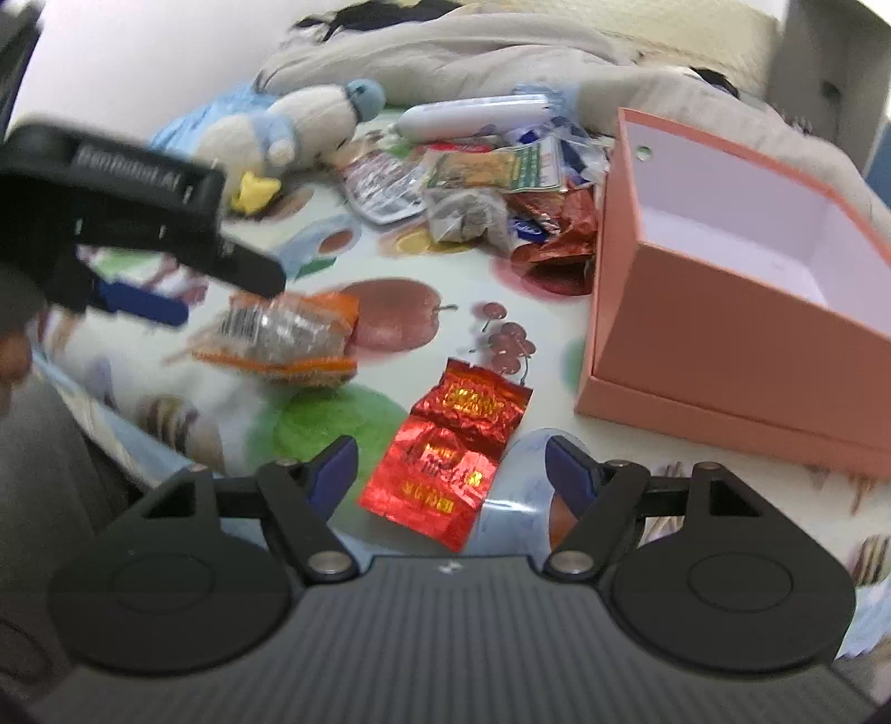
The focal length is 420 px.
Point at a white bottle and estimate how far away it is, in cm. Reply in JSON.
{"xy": [474, 116], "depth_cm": 51.7}
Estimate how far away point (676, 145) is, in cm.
38.5
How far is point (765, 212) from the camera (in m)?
0.383
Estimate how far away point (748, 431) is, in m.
0.202
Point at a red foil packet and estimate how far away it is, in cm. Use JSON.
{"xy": [431, 481], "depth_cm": 19.5}
